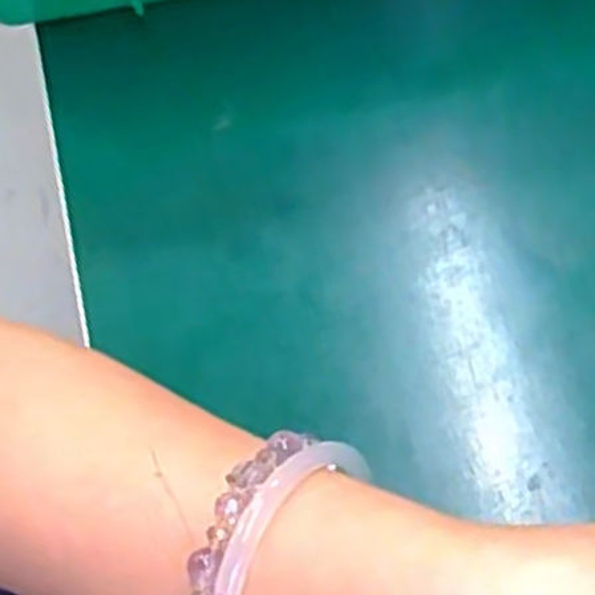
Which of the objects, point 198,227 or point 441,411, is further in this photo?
point 198,227

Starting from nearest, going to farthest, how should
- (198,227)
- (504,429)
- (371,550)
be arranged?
(371,550)
(504,429)
(198,227)

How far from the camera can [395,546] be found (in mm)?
200

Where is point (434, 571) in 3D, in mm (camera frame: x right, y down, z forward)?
(28, 56, 192)

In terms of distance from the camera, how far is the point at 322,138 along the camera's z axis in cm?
35.0

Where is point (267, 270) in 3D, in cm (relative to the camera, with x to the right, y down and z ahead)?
(-0.9, -0.8, 33.1)

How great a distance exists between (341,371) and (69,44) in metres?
0.158

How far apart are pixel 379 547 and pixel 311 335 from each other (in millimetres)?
126

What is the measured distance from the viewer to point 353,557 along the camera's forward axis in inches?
7.96

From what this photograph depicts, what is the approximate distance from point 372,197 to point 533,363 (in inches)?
3.16

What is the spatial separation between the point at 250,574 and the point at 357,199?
0.159 m

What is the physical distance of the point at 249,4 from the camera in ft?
1.234

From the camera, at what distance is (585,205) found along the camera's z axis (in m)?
0.326

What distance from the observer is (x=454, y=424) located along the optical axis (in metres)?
0.298

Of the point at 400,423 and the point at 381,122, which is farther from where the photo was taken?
the point at 381,122

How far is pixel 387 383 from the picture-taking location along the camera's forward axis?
1.010 feet

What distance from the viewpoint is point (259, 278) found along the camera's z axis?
330 millimetres

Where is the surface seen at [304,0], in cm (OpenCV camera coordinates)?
(0.4, -10.5, 37.5)

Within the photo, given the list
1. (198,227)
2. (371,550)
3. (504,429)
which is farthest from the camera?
(198,227)

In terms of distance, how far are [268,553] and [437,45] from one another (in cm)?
21.3

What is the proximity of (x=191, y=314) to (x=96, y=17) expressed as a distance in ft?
0.401

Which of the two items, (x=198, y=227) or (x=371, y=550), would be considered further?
(x=198, y=227)

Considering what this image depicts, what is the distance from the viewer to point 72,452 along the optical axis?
249 mm
